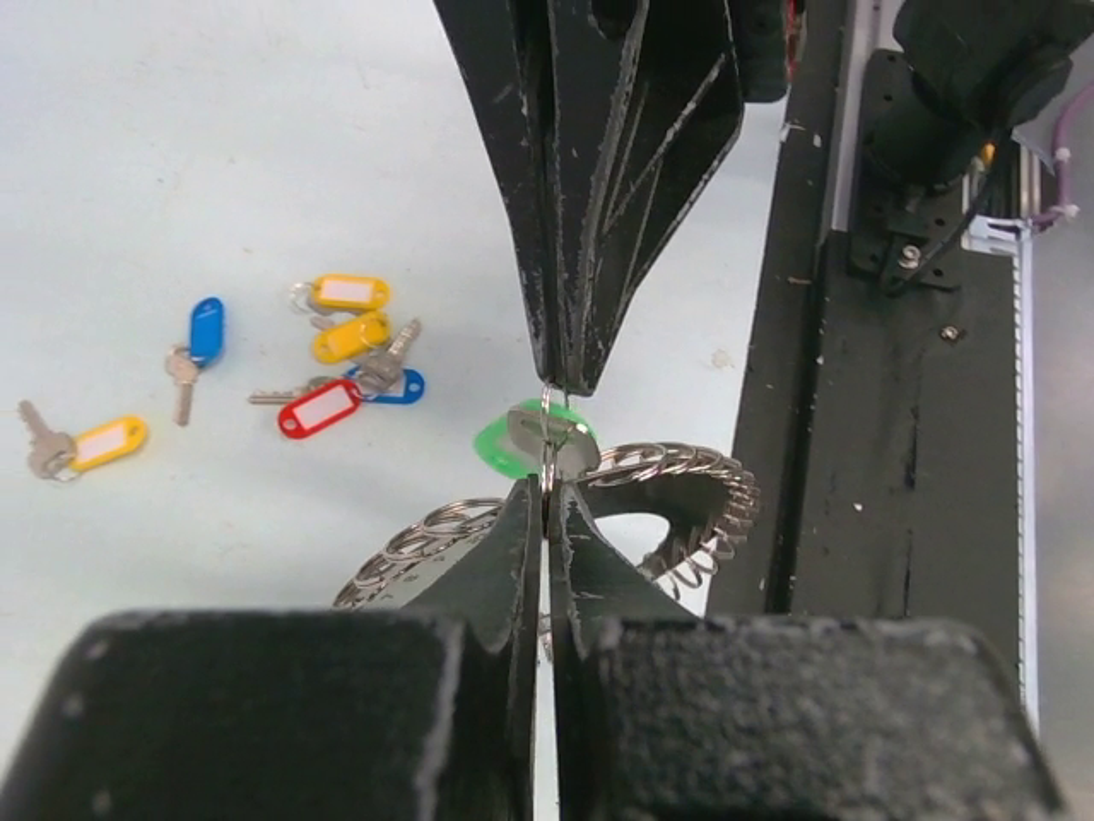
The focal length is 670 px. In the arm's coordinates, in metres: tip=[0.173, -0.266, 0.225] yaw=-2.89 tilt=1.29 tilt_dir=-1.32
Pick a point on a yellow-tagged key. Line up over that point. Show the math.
Yellow-tagged key: at (120, 437)
Going straight down, the gripper lands at: (549, 613)
Gap right in the image ≈ -0.239 m
Gap up in the image ≈ 0.094 m
Image right, in the arm's axes = (cos(yaw), sin(yaw)) = (cos(-2.89), sin(-2.89)) = (-0.969, -0.249)
Image up, in the arm's axes = (-sin(yaw), cos(yaw)) = (0.249, -0.969)
Move = gap right × image right + gap up × image up = -0.239 × (-0.969, -0.249) + 0.094 × (0.249, -0.969) = (0.255, -0.032) m
Goal = tip + move = (0.173, -0.266) + (0.255, -0.032) = (0.428, -0.298) m
Length of the move = √(0.255² + (-0.032)²) = 0.257 m
Lined up already (within 0.02 m)? 0.257 ≥ 0.02, so no
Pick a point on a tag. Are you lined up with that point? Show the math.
Tag: at (335, 401)
Going straight down, the gripper lands at: (549, 613)
Gap right in the image ≈ -0.121 m
Gap up in the image ≈ 0.116 m
Image right, in the arm's axes = (cos(yaw), sin(yaw)) = (cos(-2.89), sin(-2.89)) = (-0.969, -0.249)
Image up, in the arm's axes = (-sin(yaw), cos(yaw)) = (0.249, -0.969)
Move = gap right × image right + gap up × image up = -0.121 × (-0.969, -0.249) + 0.116 × (0.249, -0.969) = (0.146, -0.082) m
Goal = tip + move = (0.173, -0.266) + (0.146, -0.082) = (0.319, -0.348) m
Length of the move = √(0.146² + (-0.082)²) = 0.167 m
Lined up (within 0.02 m)? 0.167 ≥ 0.02, so no
